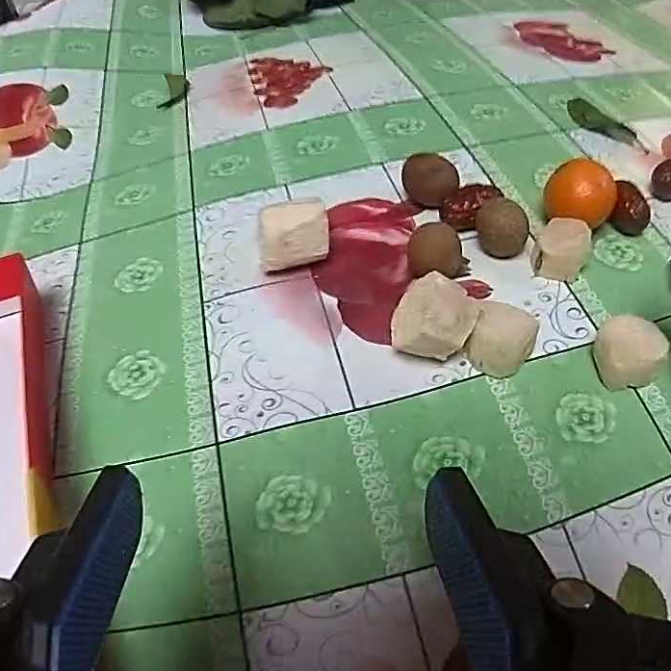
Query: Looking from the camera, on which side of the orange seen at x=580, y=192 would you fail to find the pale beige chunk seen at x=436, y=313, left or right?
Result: right
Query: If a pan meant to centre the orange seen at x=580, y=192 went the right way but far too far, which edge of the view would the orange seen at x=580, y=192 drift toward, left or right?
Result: left
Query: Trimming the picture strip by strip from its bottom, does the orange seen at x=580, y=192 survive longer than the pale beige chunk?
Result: yes
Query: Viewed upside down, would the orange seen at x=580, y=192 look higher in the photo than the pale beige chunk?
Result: no
